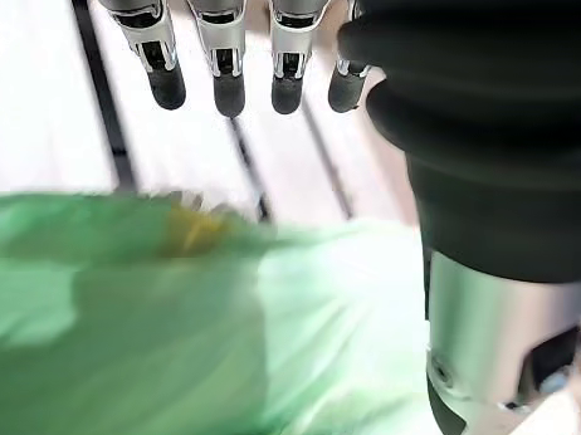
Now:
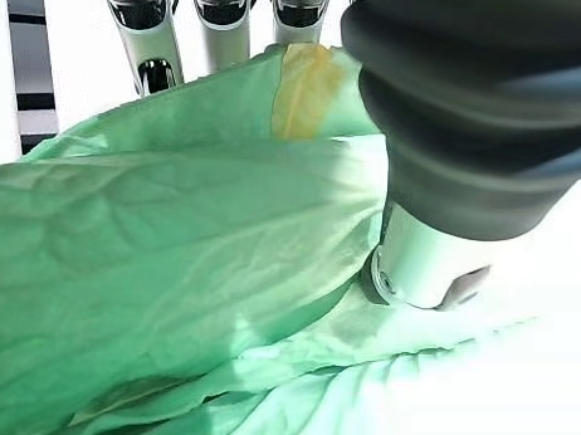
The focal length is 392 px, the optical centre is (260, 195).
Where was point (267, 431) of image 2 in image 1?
out of view
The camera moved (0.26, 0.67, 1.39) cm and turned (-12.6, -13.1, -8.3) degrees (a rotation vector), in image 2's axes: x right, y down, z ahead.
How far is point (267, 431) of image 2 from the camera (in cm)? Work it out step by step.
In image 1: out of view, so can't triangulate
Estimated depth ≈ 10.2 cm
